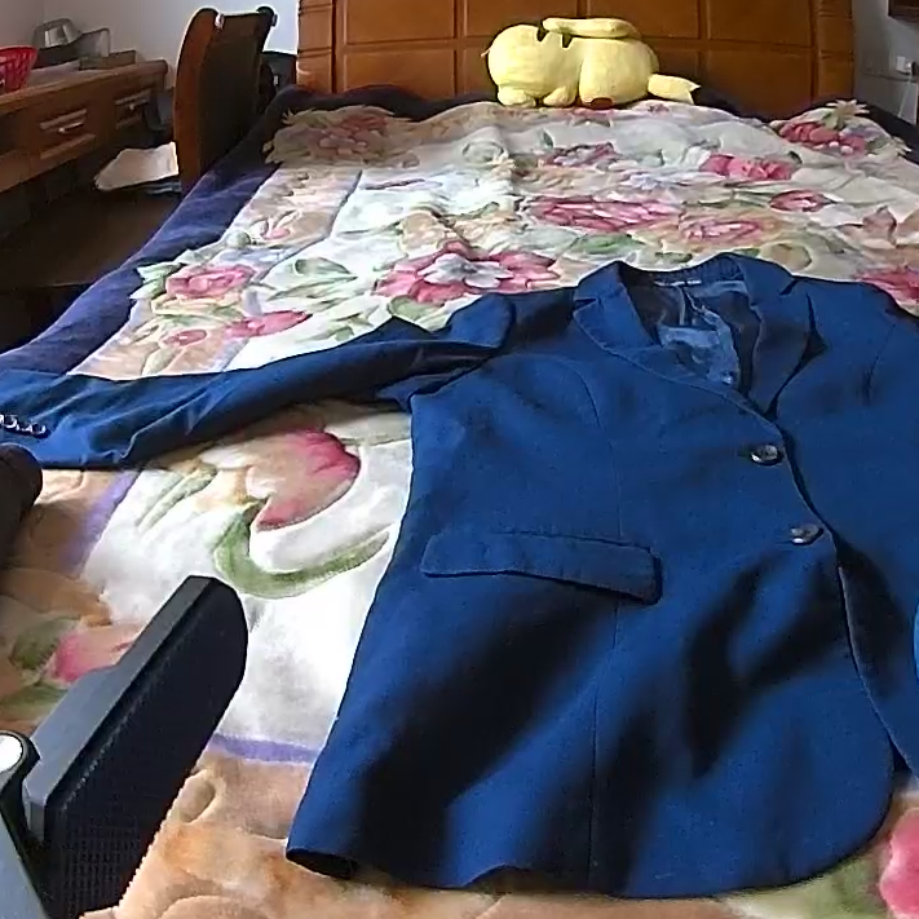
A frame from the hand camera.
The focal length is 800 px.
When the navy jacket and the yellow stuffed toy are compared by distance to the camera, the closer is the navy jacket.
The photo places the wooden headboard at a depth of 187 cm.
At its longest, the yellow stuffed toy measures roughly 37 cm.
